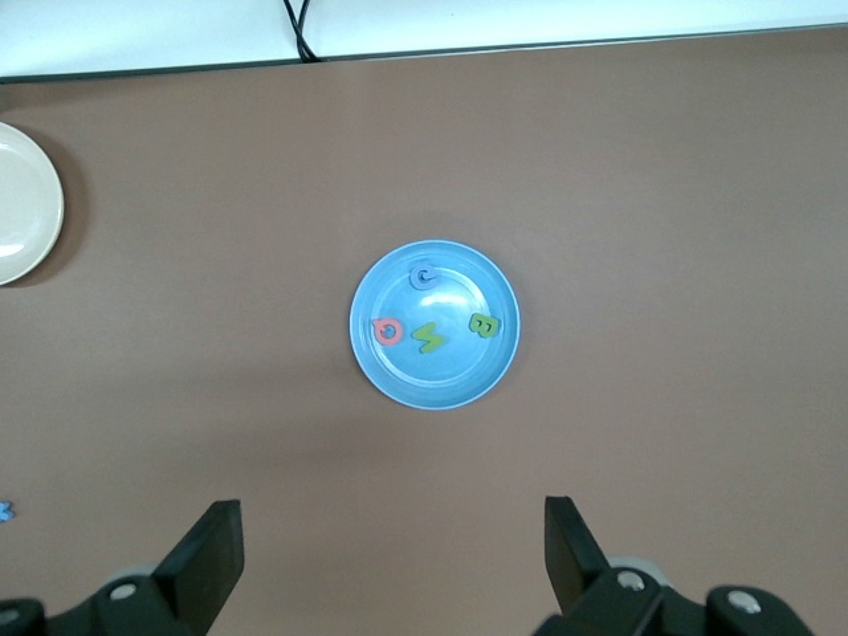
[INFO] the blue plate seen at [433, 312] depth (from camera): 62 centimetres.
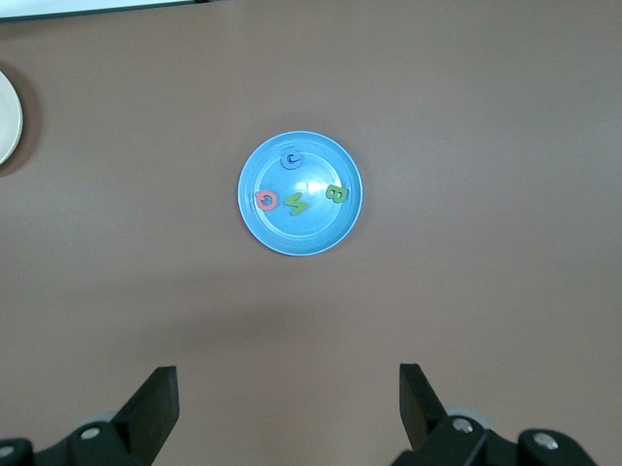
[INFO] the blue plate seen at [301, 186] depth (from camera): 62 centimetres.
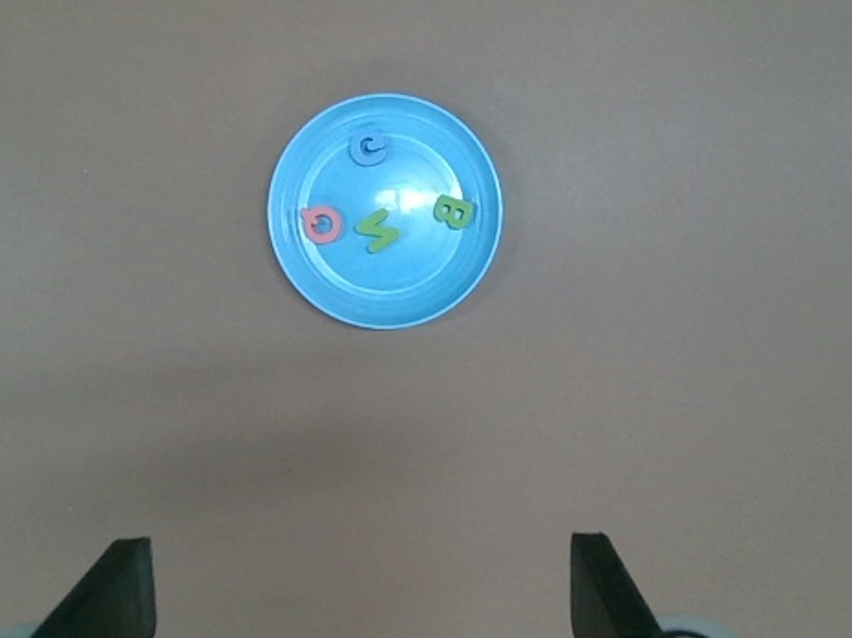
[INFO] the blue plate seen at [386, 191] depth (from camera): 62 centimetres.
